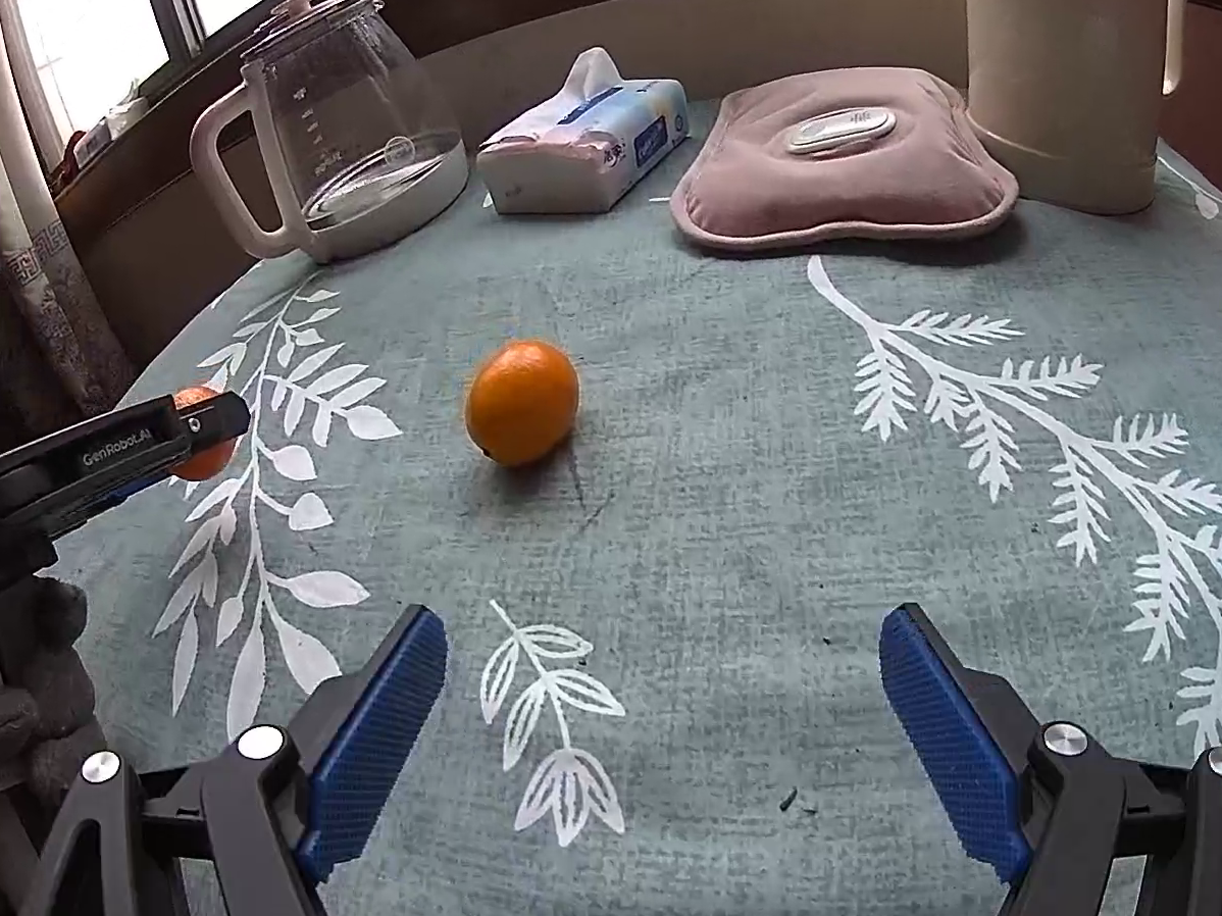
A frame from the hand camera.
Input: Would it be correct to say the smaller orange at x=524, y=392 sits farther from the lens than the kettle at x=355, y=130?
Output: No.
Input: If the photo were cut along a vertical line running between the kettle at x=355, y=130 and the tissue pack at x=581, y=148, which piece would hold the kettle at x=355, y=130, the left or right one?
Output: Left.
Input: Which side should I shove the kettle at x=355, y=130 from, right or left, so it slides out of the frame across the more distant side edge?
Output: Left.
